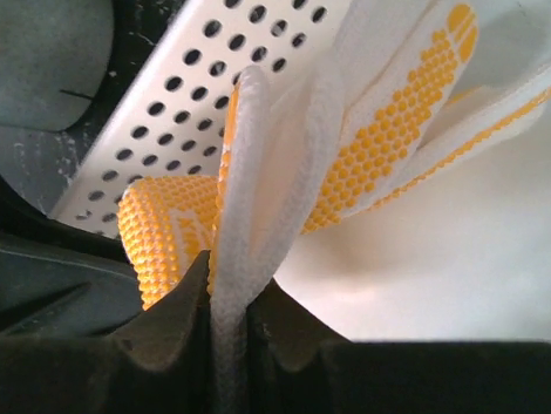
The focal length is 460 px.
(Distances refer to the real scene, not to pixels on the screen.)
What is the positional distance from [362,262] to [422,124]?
0.087 meters

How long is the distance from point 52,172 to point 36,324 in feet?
0.811

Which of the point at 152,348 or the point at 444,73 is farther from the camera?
the point at 444,73

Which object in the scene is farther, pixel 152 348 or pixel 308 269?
pixel 308 269

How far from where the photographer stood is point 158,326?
8.3cm

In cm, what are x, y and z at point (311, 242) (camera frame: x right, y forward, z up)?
(1.8, 23.5, -1.8)

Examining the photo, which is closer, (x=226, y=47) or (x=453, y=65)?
(x=453, y=65)

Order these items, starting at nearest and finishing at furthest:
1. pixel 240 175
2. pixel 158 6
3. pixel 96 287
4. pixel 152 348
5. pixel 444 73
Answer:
pixel 152 348
pixel 240 175
pixel 444 73
pixel 96 287
pixel 158 6

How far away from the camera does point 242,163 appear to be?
0.318 feet

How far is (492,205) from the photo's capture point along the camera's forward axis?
189 millimetres

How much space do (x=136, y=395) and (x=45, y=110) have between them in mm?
359

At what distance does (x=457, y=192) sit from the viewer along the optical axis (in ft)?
0.644

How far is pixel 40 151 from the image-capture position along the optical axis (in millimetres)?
399

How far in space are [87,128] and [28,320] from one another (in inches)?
8.78

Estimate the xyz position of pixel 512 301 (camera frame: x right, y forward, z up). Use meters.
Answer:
(0.091, 0.184, -0.037)

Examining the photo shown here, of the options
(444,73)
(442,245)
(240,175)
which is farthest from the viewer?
(442,245)

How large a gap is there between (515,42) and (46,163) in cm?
36.3

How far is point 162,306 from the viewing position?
0.311 ft

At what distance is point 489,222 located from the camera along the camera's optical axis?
0.622ft

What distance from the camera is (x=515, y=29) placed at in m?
0.187

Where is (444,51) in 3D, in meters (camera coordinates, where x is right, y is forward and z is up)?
(0.054, 0.151, 0.050)

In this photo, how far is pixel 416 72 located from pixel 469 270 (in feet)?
0.290

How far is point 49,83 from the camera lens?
12.61 inches
